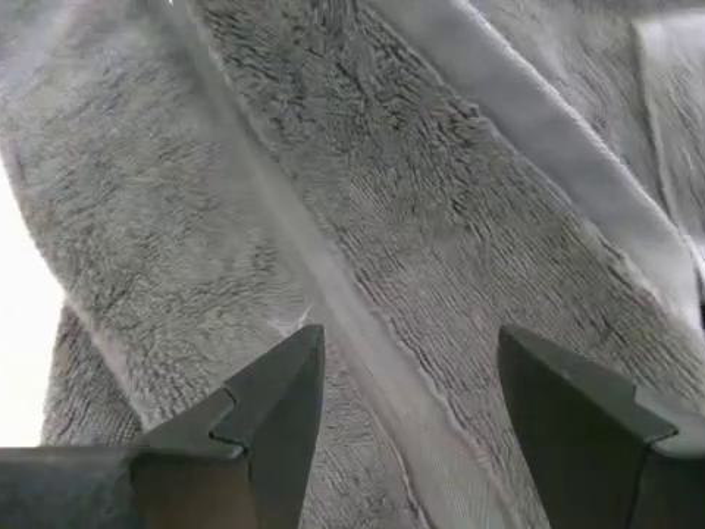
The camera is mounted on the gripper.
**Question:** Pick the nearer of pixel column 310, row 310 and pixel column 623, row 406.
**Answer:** pixel column 623, row 406

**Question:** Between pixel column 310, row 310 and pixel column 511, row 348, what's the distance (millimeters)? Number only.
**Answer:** 98

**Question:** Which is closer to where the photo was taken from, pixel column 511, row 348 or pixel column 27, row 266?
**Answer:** pixel column 511, row 348

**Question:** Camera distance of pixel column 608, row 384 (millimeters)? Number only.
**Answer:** 74

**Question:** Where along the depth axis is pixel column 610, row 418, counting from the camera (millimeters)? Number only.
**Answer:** 64

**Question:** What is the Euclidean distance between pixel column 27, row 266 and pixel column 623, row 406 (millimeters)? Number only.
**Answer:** 248

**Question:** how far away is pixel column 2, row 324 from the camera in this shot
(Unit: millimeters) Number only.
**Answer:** 220

